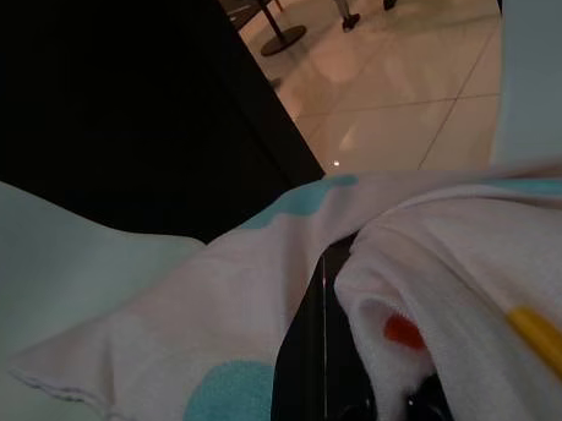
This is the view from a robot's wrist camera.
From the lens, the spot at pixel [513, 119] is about 680 mm away.
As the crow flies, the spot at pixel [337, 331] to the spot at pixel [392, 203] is 52 mm.
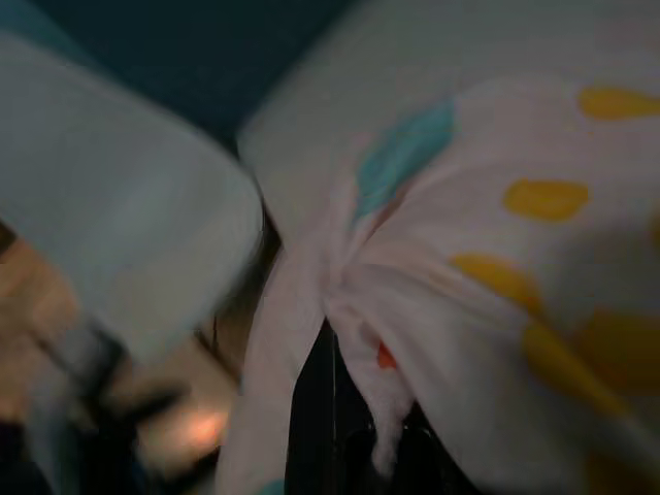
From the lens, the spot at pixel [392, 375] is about 68 mm away.
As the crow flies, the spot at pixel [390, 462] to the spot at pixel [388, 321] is 21 mm.
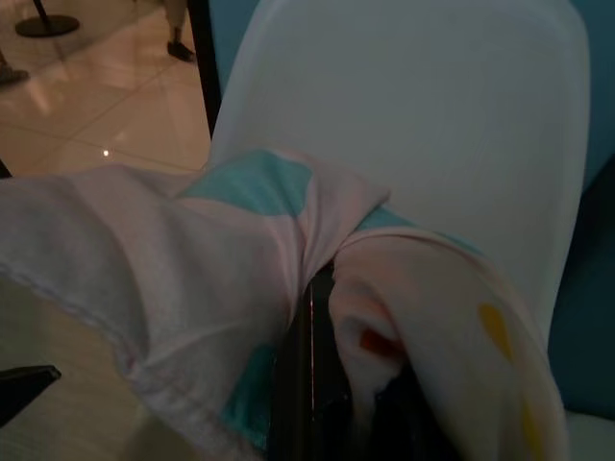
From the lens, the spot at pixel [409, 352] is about 62 mm away.
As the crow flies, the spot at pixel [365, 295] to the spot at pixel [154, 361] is 39 mm.
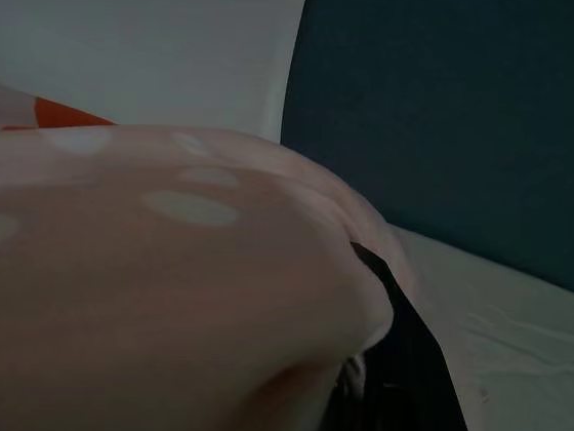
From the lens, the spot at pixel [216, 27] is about 324 mm away.
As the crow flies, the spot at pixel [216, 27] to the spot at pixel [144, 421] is 304 mm.
